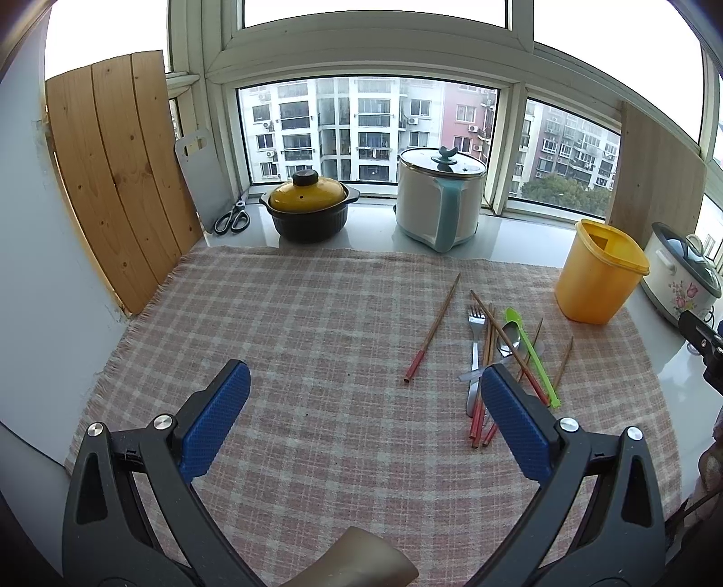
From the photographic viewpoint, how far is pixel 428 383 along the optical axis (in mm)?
319

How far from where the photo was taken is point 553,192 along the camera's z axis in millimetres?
614

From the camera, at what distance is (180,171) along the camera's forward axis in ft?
1.477

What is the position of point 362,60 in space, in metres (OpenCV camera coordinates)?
(-0.001, -0.452, 0.425)

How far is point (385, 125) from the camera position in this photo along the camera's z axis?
580 millimetres

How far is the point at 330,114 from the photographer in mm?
572

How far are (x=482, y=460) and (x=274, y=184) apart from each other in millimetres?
757

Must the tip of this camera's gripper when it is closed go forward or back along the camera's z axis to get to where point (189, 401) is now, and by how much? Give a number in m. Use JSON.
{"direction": "back", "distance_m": 0.053}

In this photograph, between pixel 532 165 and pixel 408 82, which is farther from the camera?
pixel 532 165

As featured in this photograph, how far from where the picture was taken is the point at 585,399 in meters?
0.274

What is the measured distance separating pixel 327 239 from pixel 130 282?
0.393 meters

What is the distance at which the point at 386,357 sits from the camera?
34.8 cm

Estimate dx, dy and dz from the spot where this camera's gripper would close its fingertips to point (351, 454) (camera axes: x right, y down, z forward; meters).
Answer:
(-0.012, 0.144, 0.126)

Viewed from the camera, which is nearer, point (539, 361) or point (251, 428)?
point (251, 428)

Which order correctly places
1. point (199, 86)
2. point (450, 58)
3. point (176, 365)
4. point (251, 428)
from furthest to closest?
point (199, 86)
point (450, 58)
point (176, 365)
point (251, 428)

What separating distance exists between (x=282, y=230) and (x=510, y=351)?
0.444 metres

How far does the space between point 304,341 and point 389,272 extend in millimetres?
185

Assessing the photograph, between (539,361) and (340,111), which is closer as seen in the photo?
(539,361)

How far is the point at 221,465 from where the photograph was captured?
233 millimetres

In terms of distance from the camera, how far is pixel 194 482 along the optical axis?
21.1 centimetres

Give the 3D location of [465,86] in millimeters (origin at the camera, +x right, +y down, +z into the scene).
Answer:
(232, -448, 479)

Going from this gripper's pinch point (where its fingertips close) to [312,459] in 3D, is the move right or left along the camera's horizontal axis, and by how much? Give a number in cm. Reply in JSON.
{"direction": "left", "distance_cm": 5.3}

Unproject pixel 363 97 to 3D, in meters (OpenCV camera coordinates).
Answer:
(0.000, -0.430, 0.536)

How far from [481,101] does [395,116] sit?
0.692 ft

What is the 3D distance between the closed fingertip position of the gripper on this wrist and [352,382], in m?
0.209

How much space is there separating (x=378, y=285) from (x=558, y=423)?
386 millimetres

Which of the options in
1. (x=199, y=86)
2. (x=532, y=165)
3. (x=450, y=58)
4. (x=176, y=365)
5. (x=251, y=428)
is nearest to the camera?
(x=251, y=428)
